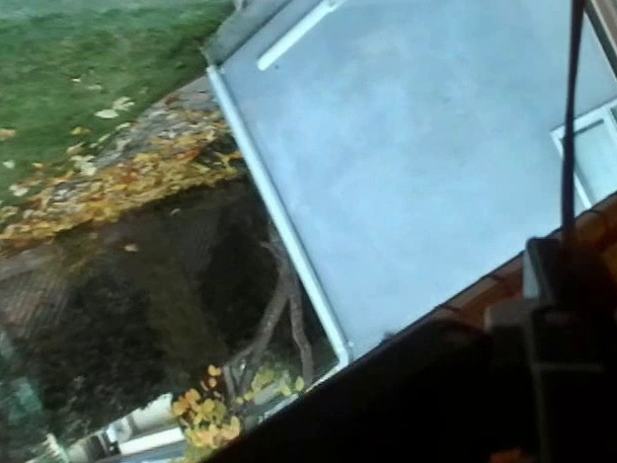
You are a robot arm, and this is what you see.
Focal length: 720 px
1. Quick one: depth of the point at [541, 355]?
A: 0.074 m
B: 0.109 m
B: 0.109 m
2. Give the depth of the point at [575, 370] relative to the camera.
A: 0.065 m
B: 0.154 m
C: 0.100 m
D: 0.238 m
C: 0.100 m
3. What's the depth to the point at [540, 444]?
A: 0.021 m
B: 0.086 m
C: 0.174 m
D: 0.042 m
B: 0.086 m
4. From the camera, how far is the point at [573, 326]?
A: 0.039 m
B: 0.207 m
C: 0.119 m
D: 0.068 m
C: 0.119 m
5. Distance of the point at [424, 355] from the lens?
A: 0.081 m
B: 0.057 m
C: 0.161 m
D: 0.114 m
D: 0.114 m
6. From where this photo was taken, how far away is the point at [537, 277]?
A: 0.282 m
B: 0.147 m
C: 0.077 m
B: 0.147 m
